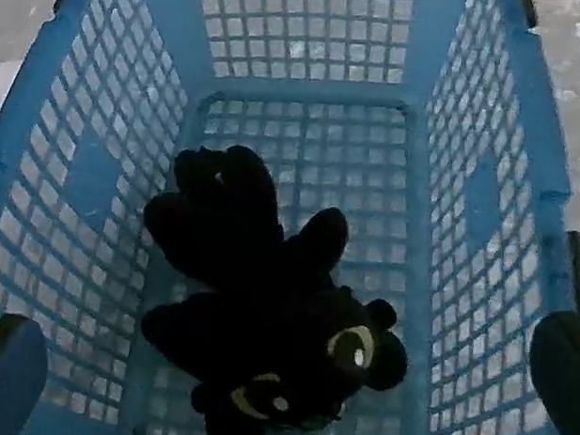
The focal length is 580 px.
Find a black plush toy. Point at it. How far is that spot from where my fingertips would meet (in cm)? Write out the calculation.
Where the fingertips would meet: pixel (295, 309), depth ≈ 12.9 cm
Black plush toy: pixel (278, 319), depth ≈ 20.2 cm
Ahead = object depth - fingertip depth = 20.2 - 12.9 = 7.3 cm
Right of the fingertips ≈ -0.5 cm
Down from the fingertips ≈ 2.4 cm
Total distance = sqrt(ahead^2 + right^2 + down^2) = sqrt(7.3^2 + (-0.5)^2 + 2.4^2) = 7.7 cm
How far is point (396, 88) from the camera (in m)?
0.32
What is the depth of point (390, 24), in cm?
29.1
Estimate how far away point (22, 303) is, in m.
0.17
